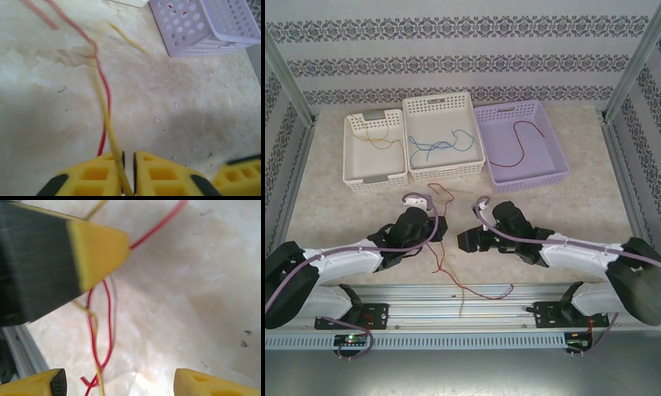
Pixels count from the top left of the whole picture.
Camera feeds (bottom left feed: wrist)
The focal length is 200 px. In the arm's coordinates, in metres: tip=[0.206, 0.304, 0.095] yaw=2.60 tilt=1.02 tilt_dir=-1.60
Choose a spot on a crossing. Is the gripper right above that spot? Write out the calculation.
Crossing: pixel (89, 309)
Going straight down, the gripper lands at: (188, 380)
Offset right in the image ≈ -0.108 m
Offset up in the image ≈ 0.081 m
Image right, in the arm's axes = (cos(yaw), sin(yaw)) = (cos(2.60), sin(2.60)) = (-0.857, 0.516)
Image up, in the arm's axes = (-sin(yaw), cos(yaw)) = (-0.516, -0.857)
Move = offset right · image right + offset up · image up = -0.108 · (-0.857, 0.516) + 0.081 · (-0.516, -0.857) = (0.051, -0.125) m
Goal = tip + move = (0.206, 0.304) + (0.051, -0.125) = (0.257, 0.179) m
Length of the move = √(0.051² + (-0.125)²) = 0.135 m
Lined up (within 0.02 m)? 0.135 ≥ 0.02, so no
